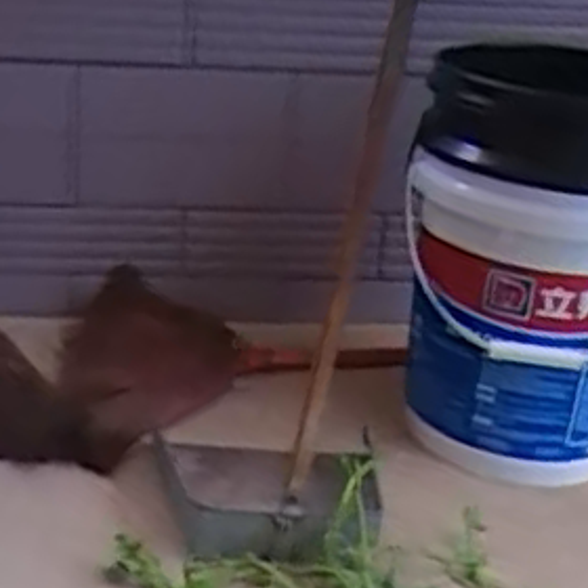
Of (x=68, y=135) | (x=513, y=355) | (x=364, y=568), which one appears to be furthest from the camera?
(x=68, y=135)

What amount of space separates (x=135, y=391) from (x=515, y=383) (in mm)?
450

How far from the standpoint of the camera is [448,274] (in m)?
1.29

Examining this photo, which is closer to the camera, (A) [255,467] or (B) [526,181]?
(B) [526,181]

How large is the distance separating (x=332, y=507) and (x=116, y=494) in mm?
219

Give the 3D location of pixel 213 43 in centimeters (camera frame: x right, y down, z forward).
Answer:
(-10.0, -31.1, 145.0)

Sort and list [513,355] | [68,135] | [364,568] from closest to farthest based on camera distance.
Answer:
[364,568] < [513,355] < [68,135]

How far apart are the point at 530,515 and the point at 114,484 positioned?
462mm

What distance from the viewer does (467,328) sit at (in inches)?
50.44

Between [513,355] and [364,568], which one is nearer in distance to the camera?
[364,568]

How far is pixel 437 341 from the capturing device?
51.70 inches

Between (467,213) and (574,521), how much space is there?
0.36m

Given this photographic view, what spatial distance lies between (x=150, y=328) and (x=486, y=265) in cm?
47.1

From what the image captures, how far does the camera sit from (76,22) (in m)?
1.42

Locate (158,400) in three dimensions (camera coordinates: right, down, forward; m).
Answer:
(-0.160, 0.125, 1.398)

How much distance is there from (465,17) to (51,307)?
2.178ft

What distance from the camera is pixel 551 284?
4.000 ft

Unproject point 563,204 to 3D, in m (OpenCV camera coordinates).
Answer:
(0.257, -0.086, 1.146)

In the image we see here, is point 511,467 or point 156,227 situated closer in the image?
point 511,467

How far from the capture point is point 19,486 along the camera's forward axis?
125.1 cm

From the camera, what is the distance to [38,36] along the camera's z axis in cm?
142.0

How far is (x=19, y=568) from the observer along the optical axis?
116.0 cm

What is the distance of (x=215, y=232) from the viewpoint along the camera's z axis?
5.135 ft
